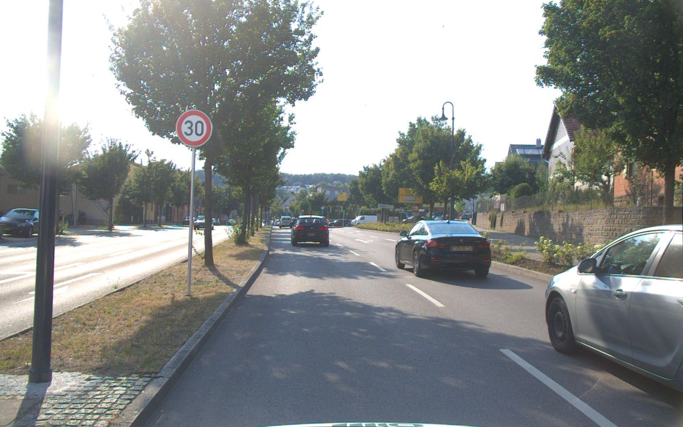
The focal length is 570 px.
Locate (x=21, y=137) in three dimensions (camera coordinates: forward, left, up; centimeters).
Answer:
(3553, 2017, 426)

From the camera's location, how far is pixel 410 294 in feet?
36.6

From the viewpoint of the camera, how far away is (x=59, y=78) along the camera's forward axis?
4644 mm

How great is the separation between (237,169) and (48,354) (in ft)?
60.7

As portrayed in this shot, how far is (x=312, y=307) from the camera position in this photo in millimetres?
9397

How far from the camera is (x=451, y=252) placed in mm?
13440

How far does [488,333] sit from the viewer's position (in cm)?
745

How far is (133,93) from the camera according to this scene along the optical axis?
529 inches

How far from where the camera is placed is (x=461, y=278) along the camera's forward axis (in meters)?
14.2

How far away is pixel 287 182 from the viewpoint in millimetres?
59650

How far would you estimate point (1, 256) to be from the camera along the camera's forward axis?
19.6 metres

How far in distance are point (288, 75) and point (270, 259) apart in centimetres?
751

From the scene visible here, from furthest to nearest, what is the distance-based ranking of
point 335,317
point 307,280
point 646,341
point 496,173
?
1. point 496,173
2. point 307,280
3. point 335,317
4. point 646,341

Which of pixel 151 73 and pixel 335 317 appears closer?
pixel 335 317

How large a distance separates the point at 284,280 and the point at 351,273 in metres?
2.33

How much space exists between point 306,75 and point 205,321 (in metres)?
8.14

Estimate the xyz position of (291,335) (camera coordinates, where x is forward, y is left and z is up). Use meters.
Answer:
(7.43, 0.71, -1.55)

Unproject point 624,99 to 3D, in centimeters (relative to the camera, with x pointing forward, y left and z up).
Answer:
(1028, -497, 189)

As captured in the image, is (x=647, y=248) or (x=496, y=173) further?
(x=496, y=173)

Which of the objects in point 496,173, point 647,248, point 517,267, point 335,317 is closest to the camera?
point 647,248

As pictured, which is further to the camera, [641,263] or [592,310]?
[592,310]

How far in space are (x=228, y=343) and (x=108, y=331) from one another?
1.55 metres

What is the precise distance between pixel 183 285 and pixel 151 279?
57.3 inches
